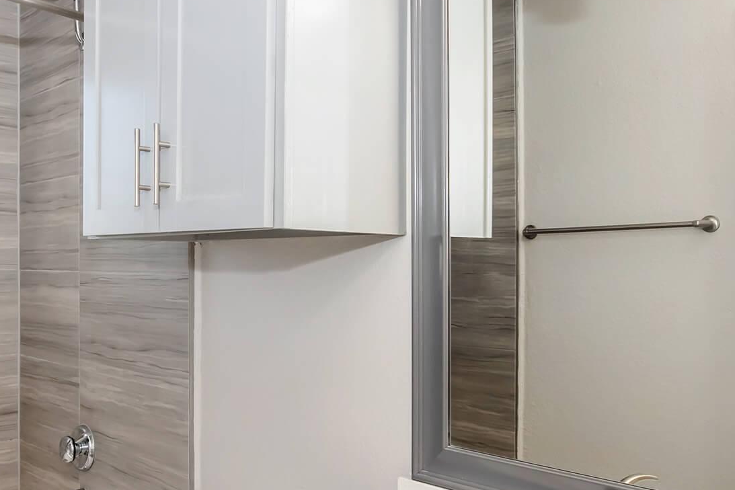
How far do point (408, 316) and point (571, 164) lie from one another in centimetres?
38

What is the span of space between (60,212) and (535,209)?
1560 mm

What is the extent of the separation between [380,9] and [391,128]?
0.68 feet

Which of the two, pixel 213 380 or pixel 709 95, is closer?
pixel 709 95

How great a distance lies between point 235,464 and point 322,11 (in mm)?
1032

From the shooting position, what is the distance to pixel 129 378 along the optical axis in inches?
76.0

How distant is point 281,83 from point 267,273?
22.7 inches

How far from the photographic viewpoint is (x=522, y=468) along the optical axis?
1.21 meters

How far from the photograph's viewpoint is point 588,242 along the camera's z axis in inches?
47.0

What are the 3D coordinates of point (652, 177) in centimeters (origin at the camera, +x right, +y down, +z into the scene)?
(39, -9, 114)

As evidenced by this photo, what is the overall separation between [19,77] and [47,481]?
1393 millimetres

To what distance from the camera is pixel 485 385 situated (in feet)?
4.22

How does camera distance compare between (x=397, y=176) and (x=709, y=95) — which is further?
(x=397, y=176)

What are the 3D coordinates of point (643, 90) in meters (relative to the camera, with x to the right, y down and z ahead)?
(0.38, -0.21, 1.15)

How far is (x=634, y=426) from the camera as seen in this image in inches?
44.3

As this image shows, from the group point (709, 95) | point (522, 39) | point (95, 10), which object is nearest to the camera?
point (709, 95)

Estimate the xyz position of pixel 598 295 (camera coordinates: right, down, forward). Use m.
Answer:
(0.34, 0.08, 1.18)

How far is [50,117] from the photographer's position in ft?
7.47

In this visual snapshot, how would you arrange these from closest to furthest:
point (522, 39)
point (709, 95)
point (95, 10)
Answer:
point (709, 95) → point (522, 39) → point (95, 10)

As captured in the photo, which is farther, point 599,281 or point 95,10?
point 95,10

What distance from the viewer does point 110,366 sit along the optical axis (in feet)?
6.53

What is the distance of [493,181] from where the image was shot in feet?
4.26

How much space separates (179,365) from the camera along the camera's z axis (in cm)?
180
